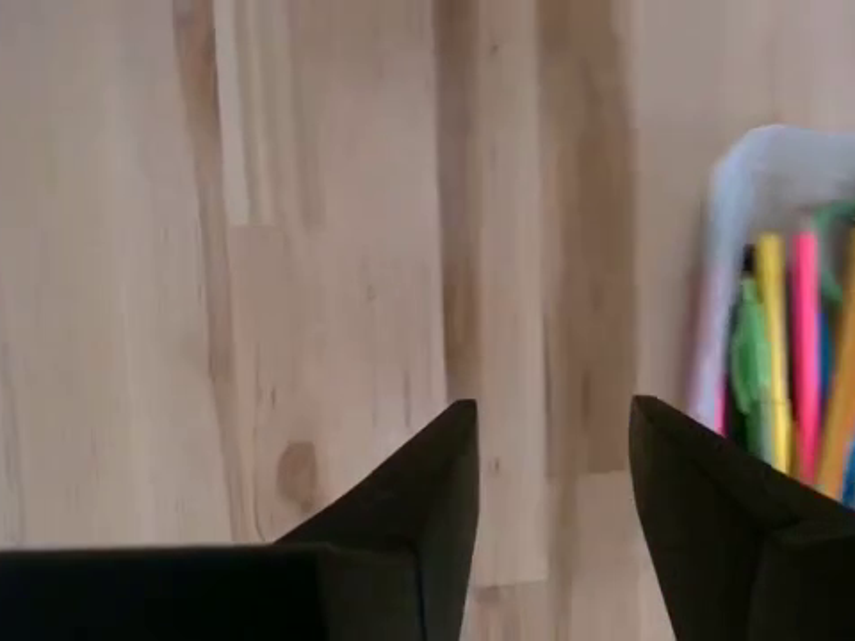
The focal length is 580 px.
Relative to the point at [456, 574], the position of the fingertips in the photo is higher.
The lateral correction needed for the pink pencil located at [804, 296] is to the right.
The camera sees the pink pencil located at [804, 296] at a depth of 25 cm.
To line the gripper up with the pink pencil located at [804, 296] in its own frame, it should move 12 cm to the right and 2 cm down.
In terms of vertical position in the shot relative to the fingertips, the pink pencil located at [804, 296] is further up.
